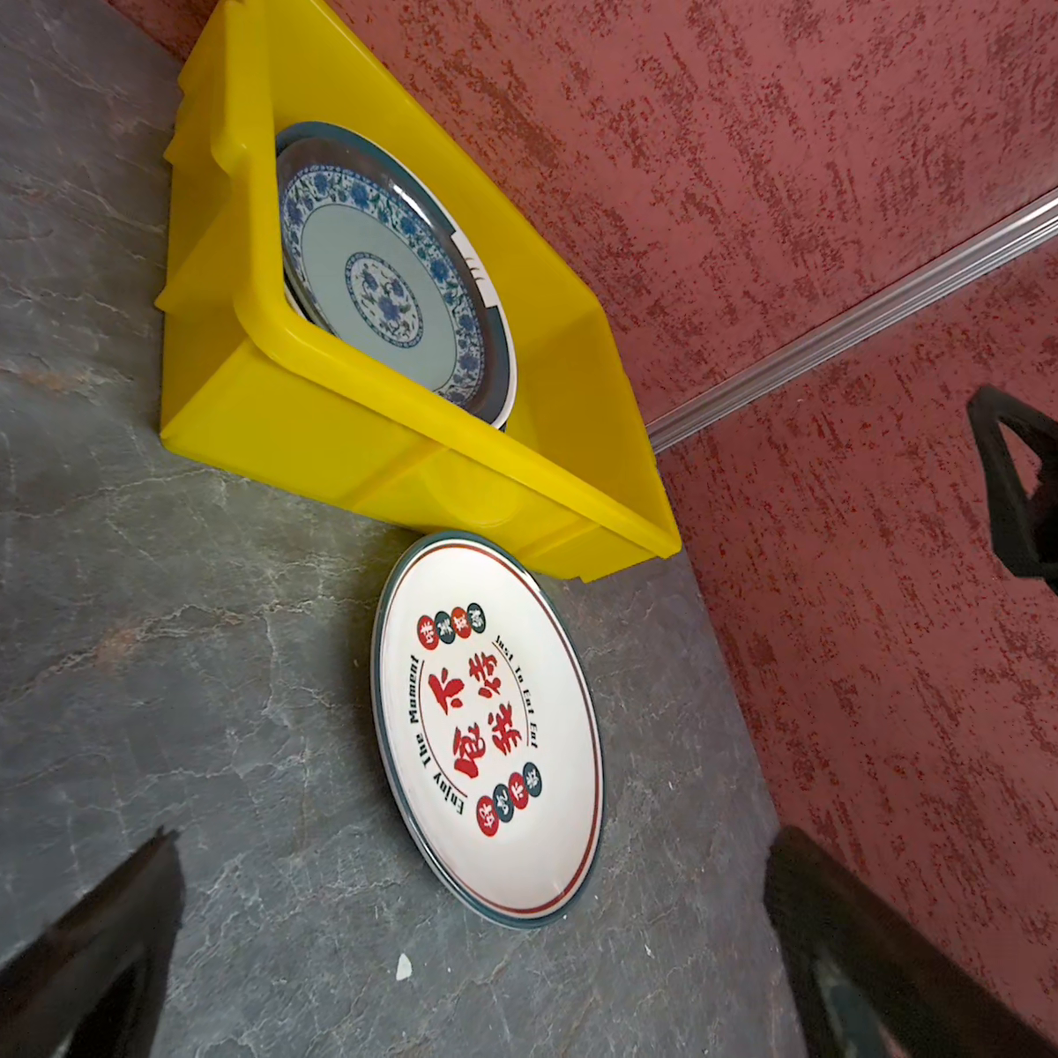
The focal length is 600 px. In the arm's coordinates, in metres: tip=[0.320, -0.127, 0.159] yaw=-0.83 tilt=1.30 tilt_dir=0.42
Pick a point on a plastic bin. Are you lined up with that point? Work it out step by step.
Plastic bin: pixel (284, 409)
Spot straight below the gripper: (73, 955)
Offset right in the picture ≈ -0.011 m (measured parallel to the ground, though from here the point appears right of the landing spot)
Offset up in the picture ≈ 0.164 m
Picture right, in the arm's axes = (cos(yaw), sin(yaw)) = (cos(-0.83), sin(-0.83)) = (0.675, -0.738)
Picture up, in the arm's axes = (-sin(yaw), cos(yaw)) = (0.738, 0.675)
Move = offset right × picture right + offset up × picture up = -0.011 × (0.675, -0.738) + 0.164 × (0.738, 0.675) = (0.114, 0.119) m
Target = tip + move = (0.320, -0.127) + (0.114, 0.119) = (0.434, -0.008) m
Distance to move = √(0.114² + 0.119²) = 0.165 m
Lined up (within 0.02 m)? 0.165 ≥ 0.02, so no
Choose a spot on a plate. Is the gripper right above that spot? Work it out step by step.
Plate: pixel (484, 707)
Spot straight below the gripper: (73, 955)
Offset right in the picture ≈ 0.175 m
Offset up in the picture ≈ 0.125 m
Picture right, in the arm's axes = (cos(yaw), sin(yaw)) = (cos(-0.83), sin(-0.83)) = (0.675, -0.738)
Picture up, in the arm's axes = (-sin(yaw), cos(yaw)) = (0.738, 0.675)
Move = offset right × picture right + offset up × picture up = 0.175 × (0.675, -0.738) + 0.125 × (0.738, 0.675) = (0.210, -0.045) m
Target = tip + move = (0.320, -0.127) + (0.210, -0.045) = (0.530, -0.172) m
Distance to move = √(0.210² + (-0.045)²) = 0.215 m
Lined up (within 0.02 m)? 0.215 ≥ 0.02, so no
